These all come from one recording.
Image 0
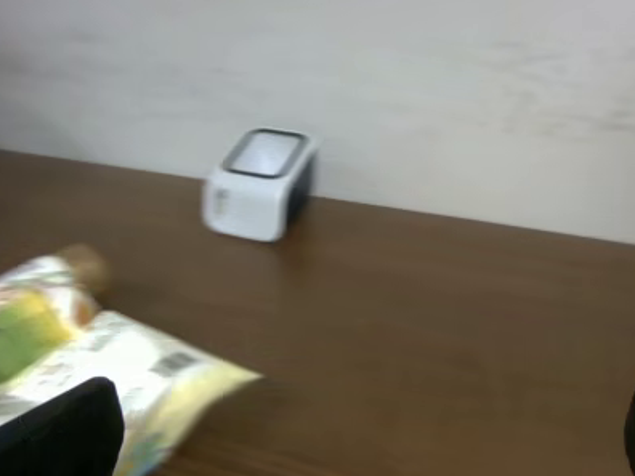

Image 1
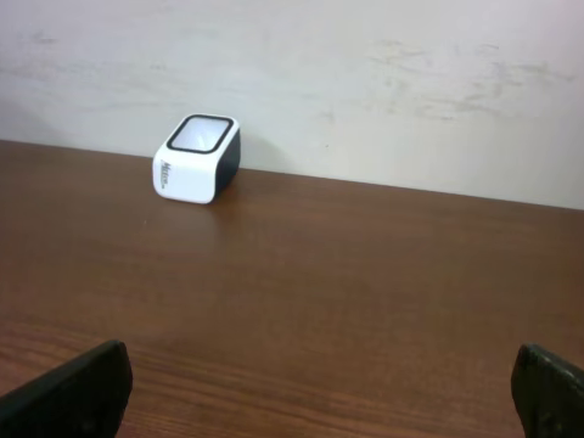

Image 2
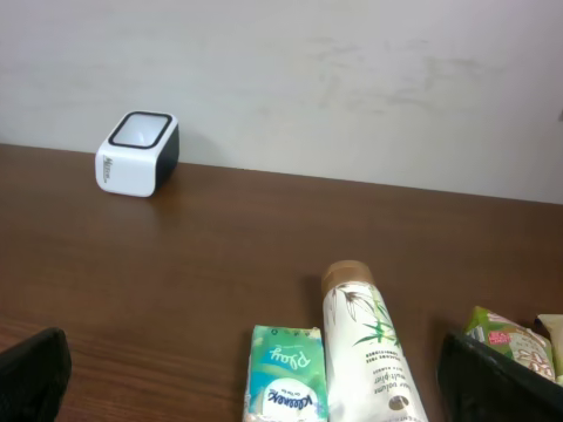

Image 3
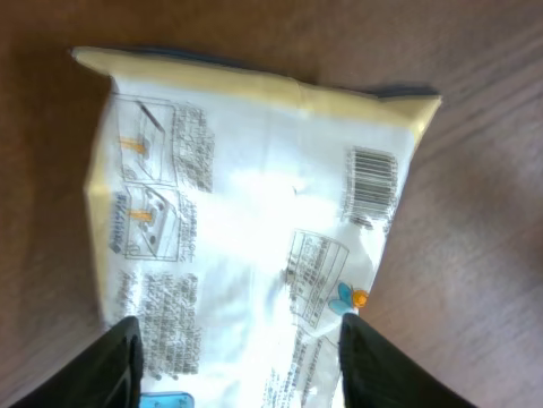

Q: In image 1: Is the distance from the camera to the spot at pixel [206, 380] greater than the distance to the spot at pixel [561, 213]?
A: no
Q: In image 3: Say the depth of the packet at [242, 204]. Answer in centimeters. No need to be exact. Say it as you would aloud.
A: thirteen centimetres
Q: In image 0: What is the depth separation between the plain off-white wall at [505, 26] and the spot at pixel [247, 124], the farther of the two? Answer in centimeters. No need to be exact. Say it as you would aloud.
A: fifteen centimetres
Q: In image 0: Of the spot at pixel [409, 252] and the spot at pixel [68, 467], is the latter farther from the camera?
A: no
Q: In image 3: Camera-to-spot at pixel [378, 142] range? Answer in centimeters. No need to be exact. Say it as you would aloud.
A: thirteen centimetres
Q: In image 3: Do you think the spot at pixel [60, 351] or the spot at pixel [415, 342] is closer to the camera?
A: the spot at pixel [60, 351]
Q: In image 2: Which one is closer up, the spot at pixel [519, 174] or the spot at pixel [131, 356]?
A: the spot at pixel [131, 356]
